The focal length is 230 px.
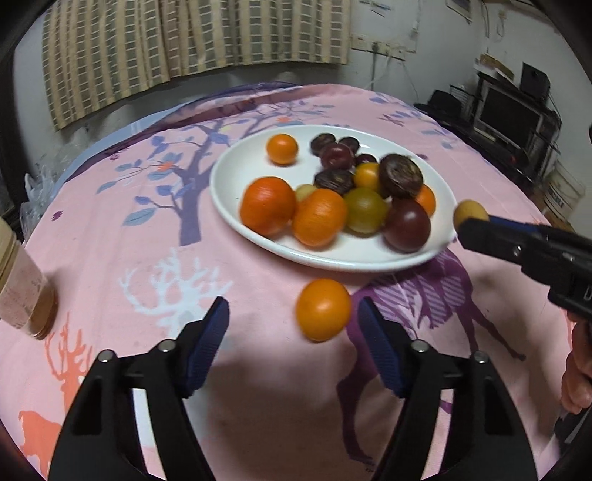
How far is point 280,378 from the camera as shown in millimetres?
121

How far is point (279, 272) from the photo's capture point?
0.551ft

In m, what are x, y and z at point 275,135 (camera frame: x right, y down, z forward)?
(-0.021, -0.129, 0.251)

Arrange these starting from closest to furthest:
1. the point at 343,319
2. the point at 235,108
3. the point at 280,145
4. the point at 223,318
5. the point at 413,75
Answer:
1. the point at 223,318
2. the point at 343,319
3. the point at 280,145
4. the point at 235,108
5. the point at 413,75

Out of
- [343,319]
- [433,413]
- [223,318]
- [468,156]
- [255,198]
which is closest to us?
[433,413]

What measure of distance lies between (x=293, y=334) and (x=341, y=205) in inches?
3.73

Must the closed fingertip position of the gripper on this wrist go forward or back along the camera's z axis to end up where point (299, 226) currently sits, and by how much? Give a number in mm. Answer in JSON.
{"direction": "forward", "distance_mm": 28}

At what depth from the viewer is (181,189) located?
243mm

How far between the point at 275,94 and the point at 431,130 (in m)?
0.378

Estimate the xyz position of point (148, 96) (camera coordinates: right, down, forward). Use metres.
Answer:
(-0.650, -0.662, 0.709)

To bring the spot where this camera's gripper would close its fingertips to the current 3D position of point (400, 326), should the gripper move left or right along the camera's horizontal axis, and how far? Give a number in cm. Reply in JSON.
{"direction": "right", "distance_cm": 4.6}

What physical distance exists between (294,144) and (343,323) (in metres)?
0.209

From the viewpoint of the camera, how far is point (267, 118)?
0.386 meters

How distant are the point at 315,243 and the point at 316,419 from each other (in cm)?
11.9

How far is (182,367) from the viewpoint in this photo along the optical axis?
64mm

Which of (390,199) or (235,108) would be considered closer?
(390,199)

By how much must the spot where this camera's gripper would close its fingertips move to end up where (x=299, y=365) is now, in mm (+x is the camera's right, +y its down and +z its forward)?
(4, 40, -4)

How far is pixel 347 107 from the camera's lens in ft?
1.590

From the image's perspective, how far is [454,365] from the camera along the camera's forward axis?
6.1cm

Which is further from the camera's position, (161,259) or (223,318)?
(161,259)

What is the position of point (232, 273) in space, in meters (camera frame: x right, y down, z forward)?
(-0.046, 0.023, 0.168)

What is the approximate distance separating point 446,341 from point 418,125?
19.30 inches

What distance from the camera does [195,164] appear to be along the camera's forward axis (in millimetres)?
281

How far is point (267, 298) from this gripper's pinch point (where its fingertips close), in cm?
3.1

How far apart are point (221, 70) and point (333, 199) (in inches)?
39.13

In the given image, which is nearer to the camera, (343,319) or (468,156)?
(343,319)

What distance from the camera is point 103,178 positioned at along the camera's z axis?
0.277 meters
